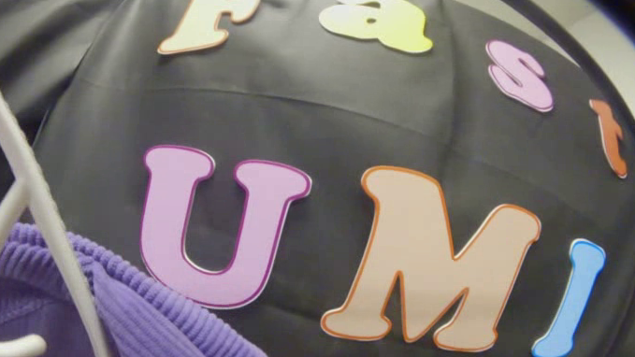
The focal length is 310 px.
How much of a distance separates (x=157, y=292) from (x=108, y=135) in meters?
0.546

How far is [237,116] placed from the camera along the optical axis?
48.3cm

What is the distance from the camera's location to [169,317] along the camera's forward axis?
8.4 cm

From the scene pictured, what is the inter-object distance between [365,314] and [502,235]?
0.276 m

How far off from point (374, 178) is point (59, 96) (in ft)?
2.255

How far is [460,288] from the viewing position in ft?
1.352

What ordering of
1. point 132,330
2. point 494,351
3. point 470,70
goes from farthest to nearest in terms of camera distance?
1. point 470,70
2. point 494,351
3. point 132,330

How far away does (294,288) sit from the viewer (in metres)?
0.406

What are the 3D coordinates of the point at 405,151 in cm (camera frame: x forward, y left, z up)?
(45.7, -13.8, 5.2)

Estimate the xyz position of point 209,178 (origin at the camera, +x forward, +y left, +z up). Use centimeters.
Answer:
(45.6, 17.1, 0.3)

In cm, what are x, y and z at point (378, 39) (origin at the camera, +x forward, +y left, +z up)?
(54.8, -13.6, 33.0)

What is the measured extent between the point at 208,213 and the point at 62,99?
512 millimetres

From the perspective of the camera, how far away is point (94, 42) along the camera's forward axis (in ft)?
1.800

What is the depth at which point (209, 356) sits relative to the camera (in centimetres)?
8.3

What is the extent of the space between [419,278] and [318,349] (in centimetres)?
19.6

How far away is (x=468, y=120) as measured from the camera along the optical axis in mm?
492

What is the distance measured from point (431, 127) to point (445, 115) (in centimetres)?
4.9

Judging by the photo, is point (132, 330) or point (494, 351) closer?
point (132, 330)

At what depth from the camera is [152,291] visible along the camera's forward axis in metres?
0.087

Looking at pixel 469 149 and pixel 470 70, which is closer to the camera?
pixel 469 149

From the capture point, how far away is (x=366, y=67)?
51.8cm

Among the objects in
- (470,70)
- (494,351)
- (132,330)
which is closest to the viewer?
(132,330)

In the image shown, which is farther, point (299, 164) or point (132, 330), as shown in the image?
point (299, 164)
